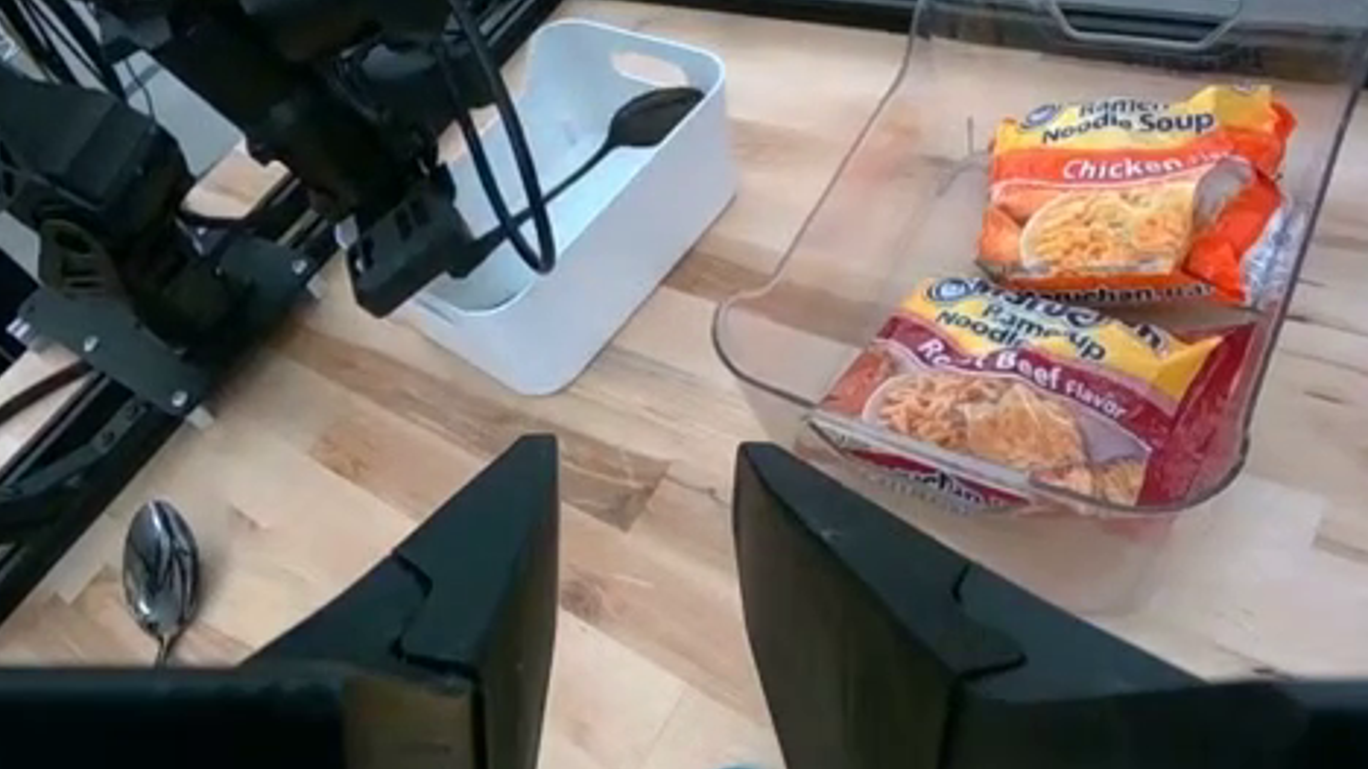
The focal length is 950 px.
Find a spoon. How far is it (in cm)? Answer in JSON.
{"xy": [162, 545], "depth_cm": 48.6}
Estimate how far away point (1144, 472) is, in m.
0.341
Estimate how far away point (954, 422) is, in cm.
35.5
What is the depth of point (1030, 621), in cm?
6.5
